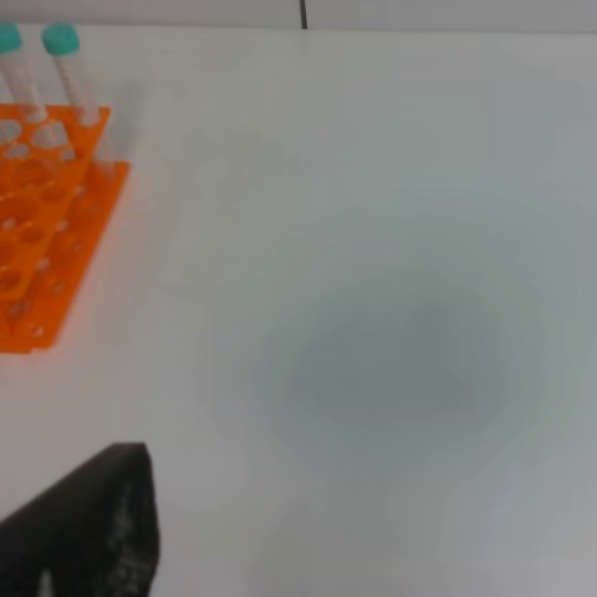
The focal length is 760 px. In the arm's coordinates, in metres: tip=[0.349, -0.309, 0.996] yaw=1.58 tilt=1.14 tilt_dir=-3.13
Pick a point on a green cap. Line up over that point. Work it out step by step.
Green cap: at (59, 36)
Where the gripper would land: below the image
Error right in the image ≈ -0.193 m
Error up in the image ≈ 0.363 m
Image right, in the arm's axes = (cos(yaw), sin(yaw)) = (cos(1.58), sin(1.58)) = (-0.009, 1.000)
Image up, in the arm's axes = (-sin(yaw), cos(yaw)) = (-1.000, -0.009)
Move = error right · image right + error up · image up = -0.193 · (-0.009, 1.000) + 0.363 · (-1.000, -0.009) = (-0.361, -0.196) m
Goal = tip + move = (0.349, -0.309) + (-0.361, -0.196) = (-0.012, -0.505) m
Distance to move = √((-0.361)² + (-0.196)²) = 0.411 m
Lined up before moving (within 0.02 m)? 0.411 ≥ 0.02, so no
